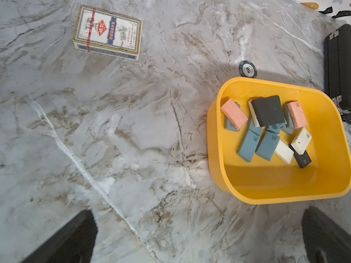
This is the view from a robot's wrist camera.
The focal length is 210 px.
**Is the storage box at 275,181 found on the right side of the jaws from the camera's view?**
yes

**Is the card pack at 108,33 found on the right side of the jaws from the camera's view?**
no

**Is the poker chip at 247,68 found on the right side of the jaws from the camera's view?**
yes

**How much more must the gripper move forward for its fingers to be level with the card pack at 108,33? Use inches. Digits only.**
9.9

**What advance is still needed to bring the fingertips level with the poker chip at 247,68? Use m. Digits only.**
0.326

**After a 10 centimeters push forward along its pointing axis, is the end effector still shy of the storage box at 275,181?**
yes

